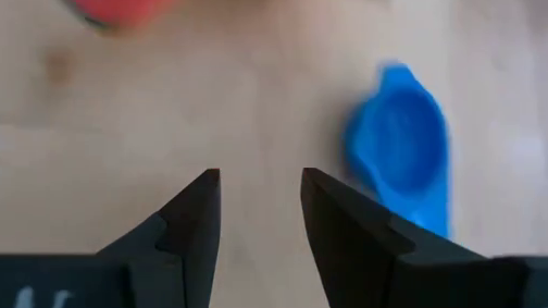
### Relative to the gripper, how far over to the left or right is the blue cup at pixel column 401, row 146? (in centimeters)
right: 7.1

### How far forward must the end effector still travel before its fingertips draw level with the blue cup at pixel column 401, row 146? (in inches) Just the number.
2.1

